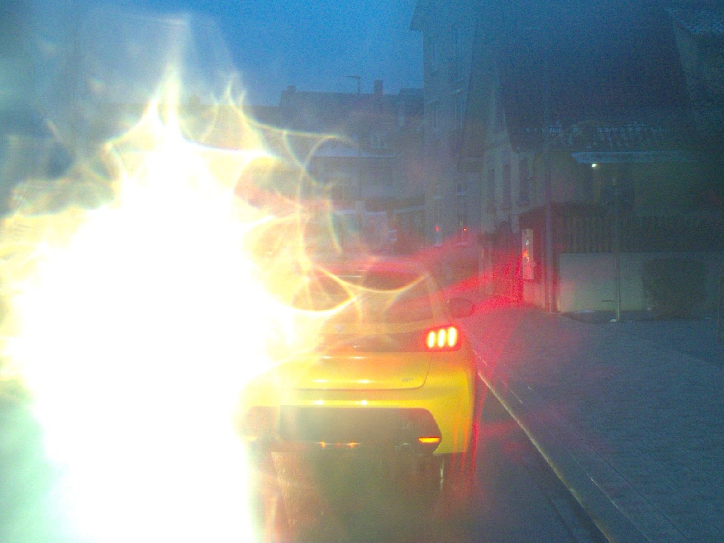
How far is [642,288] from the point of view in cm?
3064

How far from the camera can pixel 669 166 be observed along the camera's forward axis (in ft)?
139

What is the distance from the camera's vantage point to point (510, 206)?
47074 millimetres

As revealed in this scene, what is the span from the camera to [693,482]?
372 inches

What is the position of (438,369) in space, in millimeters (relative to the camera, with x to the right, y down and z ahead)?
(437, 556, 8875)

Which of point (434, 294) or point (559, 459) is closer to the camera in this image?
point (434, 294)

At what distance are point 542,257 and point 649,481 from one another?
71.2 ft

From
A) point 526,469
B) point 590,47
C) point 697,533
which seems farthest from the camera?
point 590,47

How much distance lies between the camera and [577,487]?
31.7 ft

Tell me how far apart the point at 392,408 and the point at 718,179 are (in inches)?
1102

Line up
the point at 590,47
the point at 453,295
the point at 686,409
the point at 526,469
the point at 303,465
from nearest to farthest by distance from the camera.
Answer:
the point at 303,465
the point at 453,295
the point at 526,469
the point at 686,409
the point at 590,47

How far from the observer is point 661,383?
51.6 ft

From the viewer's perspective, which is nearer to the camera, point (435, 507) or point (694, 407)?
point (435, 507)

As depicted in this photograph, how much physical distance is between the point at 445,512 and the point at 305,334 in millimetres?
1275

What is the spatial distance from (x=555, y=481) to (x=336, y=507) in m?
1.81

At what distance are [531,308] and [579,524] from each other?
22.7 metres

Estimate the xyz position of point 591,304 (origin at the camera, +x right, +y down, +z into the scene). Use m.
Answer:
(4.53, 0.64, 30.59)

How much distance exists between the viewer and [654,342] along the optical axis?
779 inches

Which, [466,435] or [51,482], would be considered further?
[51,482]

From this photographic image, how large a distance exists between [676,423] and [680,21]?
113 ft

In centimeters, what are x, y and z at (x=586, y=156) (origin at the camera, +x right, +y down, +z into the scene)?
(611, -311, 4217)

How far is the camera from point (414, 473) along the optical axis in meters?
8.77

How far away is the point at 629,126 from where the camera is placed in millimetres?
42535
